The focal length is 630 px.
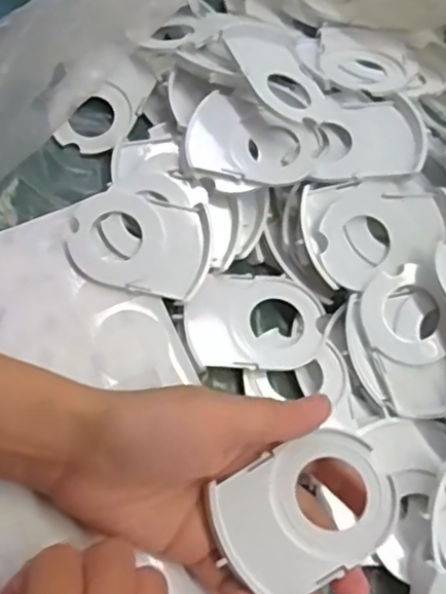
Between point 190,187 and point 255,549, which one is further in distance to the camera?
point 190,187

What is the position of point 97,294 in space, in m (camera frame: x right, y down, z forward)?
(-0.069, -0.002, 0.340)

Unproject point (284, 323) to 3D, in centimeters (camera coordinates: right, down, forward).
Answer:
(3.3, 1.4, 36.8)

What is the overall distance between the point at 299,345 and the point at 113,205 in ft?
0.424

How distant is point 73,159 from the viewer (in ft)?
1.244

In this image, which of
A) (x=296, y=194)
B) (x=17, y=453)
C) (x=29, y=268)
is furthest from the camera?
(x=296, y=194)

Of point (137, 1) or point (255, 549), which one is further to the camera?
point (137, 1)

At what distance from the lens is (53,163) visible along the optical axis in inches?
14.86

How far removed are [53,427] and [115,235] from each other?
0.126 meters

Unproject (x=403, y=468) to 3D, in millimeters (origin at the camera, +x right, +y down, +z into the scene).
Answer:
(88, 84, 338)

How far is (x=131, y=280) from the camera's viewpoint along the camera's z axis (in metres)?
0.343

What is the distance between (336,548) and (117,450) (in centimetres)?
10.1

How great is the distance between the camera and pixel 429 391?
349mm

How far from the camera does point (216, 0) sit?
1.495 feet

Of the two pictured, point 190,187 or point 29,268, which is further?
point 190,187

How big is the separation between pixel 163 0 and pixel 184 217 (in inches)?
5.71

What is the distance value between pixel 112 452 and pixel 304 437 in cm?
8.6

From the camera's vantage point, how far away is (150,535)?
0.287 meters

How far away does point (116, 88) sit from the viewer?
38.5cm

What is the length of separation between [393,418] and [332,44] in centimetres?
24.2

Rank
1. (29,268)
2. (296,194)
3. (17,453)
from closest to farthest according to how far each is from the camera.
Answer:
(17,453) < (29,268) < (296,194)

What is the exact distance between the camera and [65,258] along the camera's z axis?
342mm

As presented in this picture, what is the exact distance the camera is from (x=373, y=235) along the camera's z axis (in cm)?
37.0
